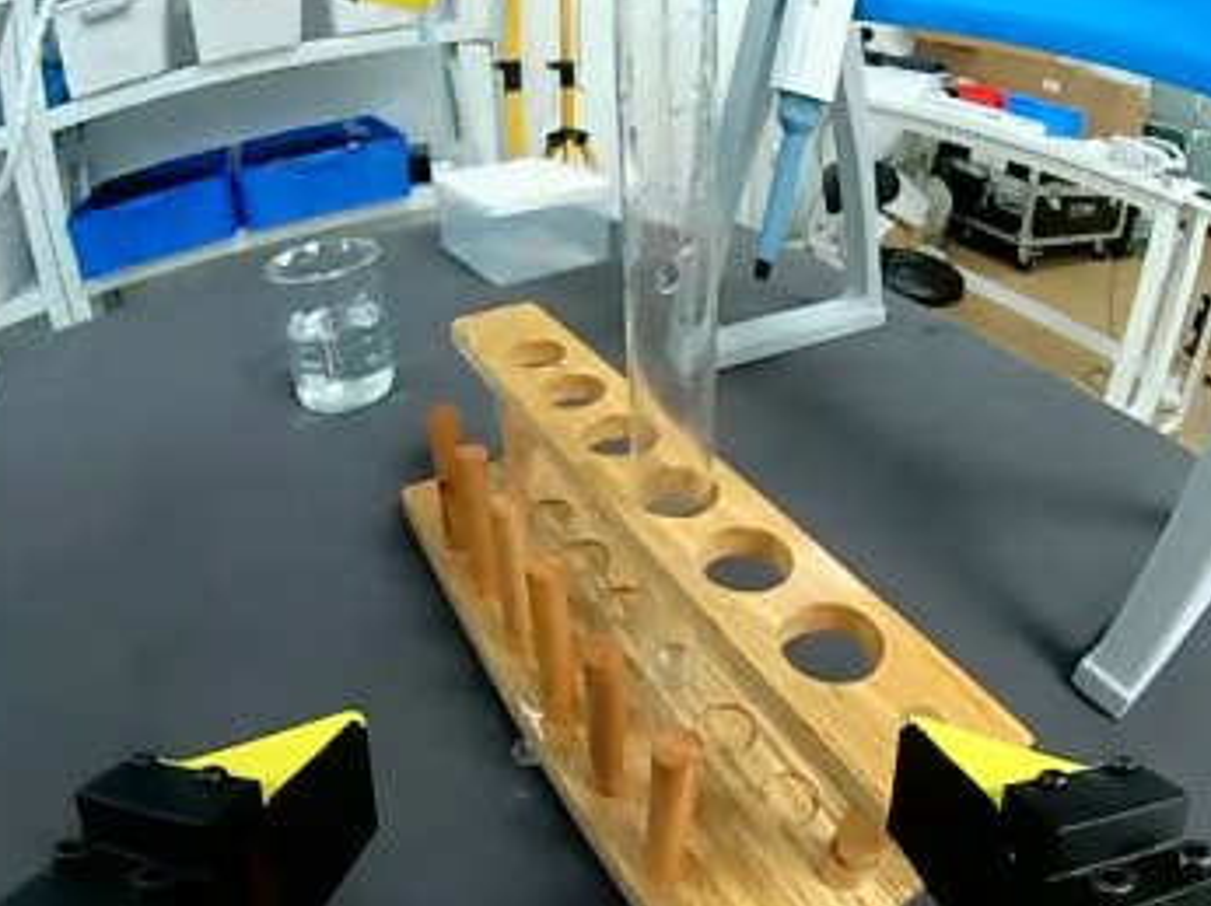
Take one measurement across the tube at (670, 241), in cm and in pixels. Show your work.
Actual span ≈ 2.2 cm
Edges: (625, 244), (726, 239)
Span in the image = sqrt((726 - 625)^2 + (244 - 239)^2) = 101 px
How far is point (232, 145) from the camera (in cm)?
181.2
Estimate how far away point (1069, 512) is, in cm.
31.0
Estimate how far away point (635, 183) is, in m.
0.140
